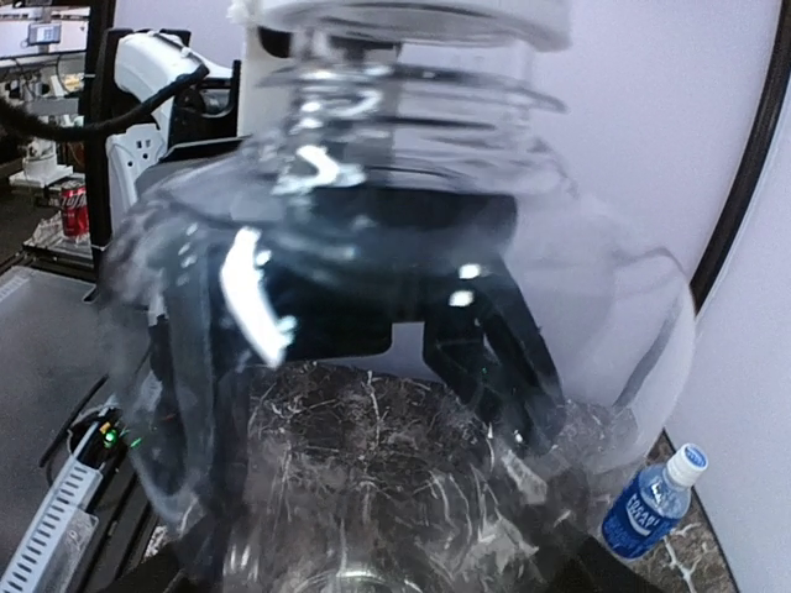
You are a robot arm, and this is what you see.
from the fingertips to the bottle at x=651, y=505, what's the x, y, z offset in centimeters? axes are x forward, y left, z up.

(17.9, -22.2, -12.1)

